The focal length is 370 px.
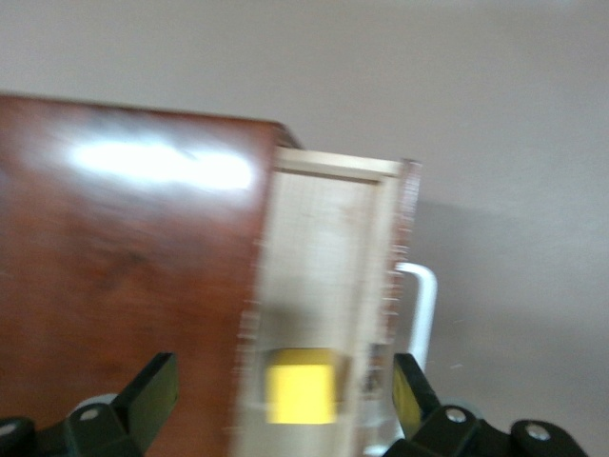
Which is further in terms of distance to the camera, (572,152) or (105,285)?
(572,152)

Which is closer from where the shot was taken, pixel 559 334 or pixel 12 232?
pixel 12 232

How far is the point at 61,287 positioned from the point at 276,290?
6.85 inches

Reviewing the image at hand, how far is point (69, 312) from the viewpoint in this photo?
293 millimetres

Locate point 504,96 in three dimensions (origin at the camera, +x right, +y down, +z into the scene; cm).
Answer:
(23.4, -16.1, 43.3)

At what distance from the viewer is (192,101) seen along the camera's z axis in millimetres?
499

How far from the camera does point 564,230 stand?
0.423m

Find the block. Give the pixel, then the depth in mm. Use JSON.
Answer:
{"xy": [302, 385], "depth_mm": 292}

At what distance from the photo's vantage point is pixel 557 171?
1.392 ft

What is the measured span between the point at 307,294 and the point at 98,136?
0.215m

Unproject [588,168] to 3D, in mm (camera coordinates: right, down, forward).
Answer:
(322, -74, 419)

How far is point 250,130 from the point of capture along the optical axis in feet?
0.887

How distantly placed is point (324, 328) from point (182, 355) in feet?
0.396

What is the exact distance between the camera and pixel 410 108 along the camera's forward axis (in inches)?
17.77

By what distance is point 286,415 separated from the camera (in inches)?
11.55

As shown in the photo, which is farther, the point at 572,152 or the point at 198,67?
the point at 198,67

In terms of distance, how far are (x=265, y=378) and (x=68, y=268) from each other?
0.611ft

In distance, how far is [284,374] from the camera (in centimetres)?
29.3
